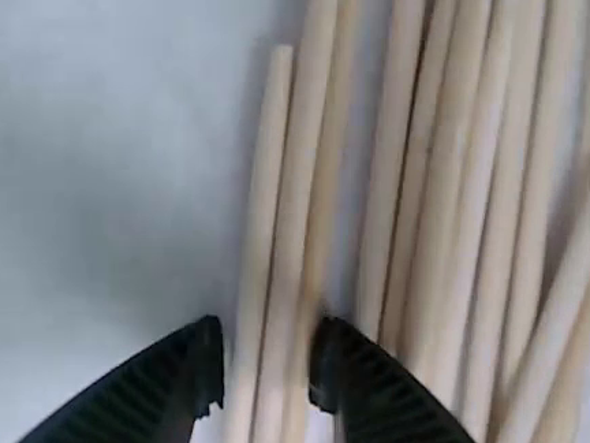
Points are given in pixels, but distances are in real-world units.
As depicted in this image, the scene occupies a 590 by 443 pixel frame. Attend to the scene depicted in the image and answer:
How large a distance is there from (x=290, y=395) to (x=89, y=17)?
0.09m

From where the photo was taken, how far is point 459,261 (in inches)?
5.35

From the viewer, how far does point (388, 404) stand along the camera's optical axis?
10.3cm

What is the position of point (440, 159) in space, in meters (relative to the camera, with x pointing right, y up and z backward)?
(0.030, 0.013, -0.130)

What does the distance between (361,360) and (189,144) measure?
0.06m

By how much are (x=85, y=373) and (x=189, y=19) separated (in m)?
0.08

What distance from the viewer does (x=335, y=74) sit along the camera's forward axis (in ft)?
0.42

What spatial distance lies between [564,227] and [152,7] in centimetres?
10.0

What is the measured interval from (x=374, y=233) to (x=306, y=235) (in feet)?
0.05

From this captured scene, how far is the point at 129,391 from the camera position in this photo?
10.4 cm

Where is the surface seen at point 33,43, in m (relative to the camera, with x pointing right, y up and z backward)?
(-0.052, 0.036, -0.121)

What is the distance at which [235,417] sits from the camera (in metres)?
0.14

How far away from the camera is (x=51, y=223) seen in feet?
0.42

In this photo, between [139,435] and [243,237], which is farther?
[243,237]

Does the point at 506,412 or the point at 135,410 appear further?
the point at 506,412

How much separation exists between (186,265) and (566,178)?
8.4 centimetres

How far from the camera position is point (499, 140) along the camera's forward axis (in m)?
0.13

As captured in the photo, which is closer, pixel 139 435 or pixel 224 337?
pixel 139 435

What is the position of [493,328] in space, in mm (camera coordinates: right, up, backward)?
(44, -24, -140)

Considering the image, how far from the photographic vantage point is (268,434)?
0.14 meters

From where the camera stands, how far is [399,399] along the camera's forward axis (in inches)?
4.13
